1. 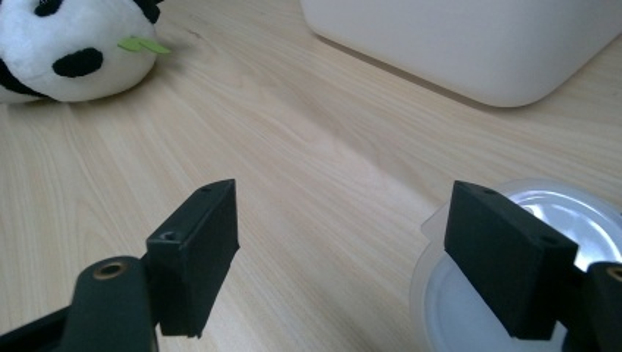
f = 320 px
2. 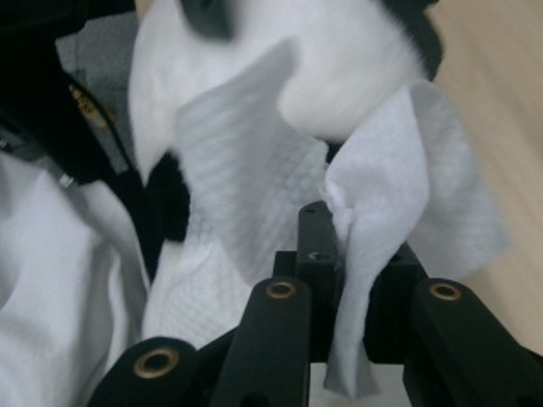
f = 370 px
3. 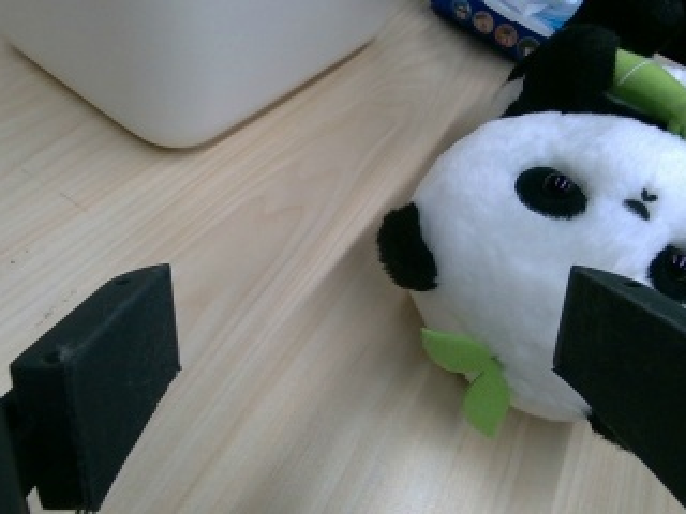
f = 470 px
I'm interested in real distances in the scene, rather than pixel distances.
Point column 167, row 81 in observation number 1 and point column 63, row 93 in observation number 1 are 9.4 centimetres apart.
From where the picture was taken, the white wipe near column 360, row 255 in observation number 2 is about 8.1 centimetres away.
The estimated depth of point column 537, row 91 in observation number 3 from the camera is 22.0 centimetres.
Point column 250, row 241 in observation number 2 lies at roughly 10.8 centimetres from the camera.
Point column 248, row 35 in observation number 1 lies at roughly 37.3 centimetres from the camera.
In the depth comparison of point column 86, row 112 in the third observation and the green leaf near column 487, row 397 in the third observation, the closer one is the green leaf near column 487, row 397 in the third observation.
